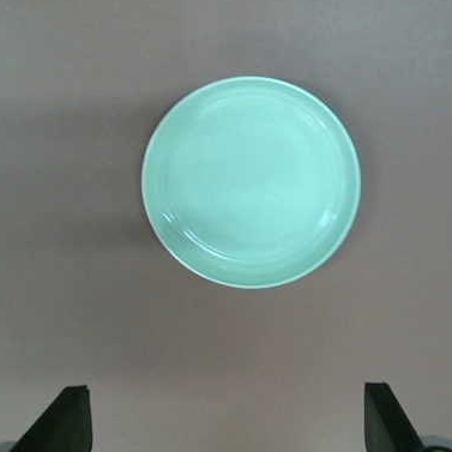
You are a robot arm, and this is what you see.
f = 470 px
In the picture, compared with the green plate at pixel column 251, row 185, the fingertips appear lower.
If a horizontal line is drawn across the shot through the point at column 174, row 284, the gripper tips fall below it.
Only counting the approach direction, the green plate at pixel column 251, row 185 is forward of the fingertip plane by 28.6 centimetres.
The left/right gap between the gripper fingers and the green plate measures 0.7 centimetres right.
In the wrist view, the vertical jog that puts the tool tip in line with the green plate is 6.4 centimetres up.
